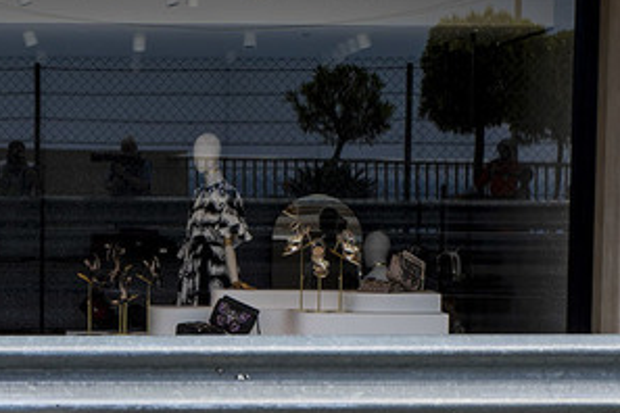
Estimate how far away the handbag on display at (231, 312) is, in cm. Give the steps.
Endpoints: (210, 314), (259, 314)
Physical size ≈ 30.5 cm
Size in the image = 259 - 210 = 49 px
Focal length ≈ 1830 px
Depth = focal length · physical size / size in the image = 1830 · 30.5 / 49 = 1139.1 cm
